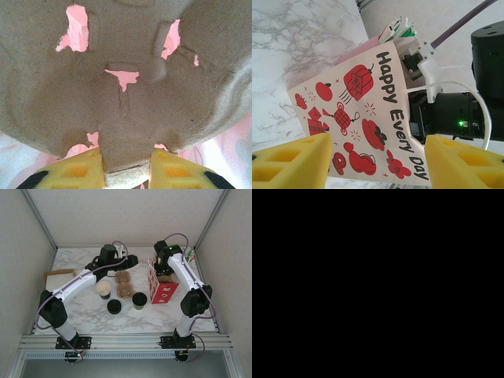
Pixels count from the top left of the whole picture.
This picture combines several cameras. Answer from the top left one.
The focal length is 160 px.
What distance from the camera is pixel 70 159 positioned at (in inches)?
2.93

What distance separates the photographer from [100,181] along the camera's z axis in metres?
0.070

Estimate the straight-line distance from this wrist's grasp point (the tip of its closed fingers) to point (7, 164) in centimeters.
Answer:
30.0

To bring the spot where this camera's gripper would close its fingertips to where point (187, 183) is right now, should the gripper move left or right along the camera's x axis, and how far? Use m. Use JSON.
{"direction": "right", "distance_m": 0.023}

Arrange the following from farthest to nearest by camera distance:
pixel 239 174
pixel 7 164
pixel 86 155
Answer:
pixel 239 174 > pixel 7 164 > pixel 86 155

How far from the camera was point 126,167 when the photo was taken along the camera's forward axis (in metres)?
0.081

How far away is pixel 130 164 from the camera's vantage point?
0.266 feet

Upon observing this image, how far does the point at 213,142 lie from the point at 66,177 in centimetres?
32.5

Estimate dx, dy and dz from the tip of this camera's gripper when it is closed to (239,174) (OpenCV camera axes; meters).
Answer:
(0.245, 0.135, 0.242)

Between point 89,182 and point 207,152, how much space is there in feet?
1.060

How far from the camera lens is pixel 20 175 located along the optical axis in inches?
11.36

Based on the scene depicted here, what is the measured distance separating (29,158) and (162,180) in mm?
306

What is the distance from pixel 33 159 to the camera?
28.3 cm

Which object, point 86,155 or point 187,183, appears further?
point 86,155

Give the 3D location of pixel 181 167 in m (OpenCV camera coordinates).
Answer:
(0.025, 0.033, 0.070)

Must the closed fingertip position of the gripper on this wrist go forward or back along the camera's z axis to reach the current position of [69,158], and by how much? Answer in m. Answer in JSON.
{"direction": "back", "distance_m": 0.018}

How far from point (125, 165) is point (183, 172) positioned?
0.094 feet

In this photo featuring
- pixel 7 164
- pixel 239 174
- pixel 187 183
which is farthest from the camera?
pixel 239 174

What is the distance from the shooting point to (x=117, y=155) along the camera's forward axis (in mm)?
83

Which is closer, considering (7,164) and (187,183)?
(187,183)

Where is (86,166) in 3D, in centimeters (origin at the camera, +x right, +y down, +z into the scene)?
(-1.8, 3.2, 7.0)

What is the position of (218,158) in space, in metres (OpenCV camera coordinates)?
(0.192, 0.129, 0.319)

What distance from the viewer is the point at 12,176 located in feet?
0.945

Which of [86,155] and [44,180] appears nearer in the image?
[44,180]

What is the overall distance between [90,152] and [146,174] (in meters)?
0.034

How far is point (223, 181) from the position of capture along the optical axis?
5.7 cm

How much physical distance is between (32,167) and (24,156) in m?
0.025
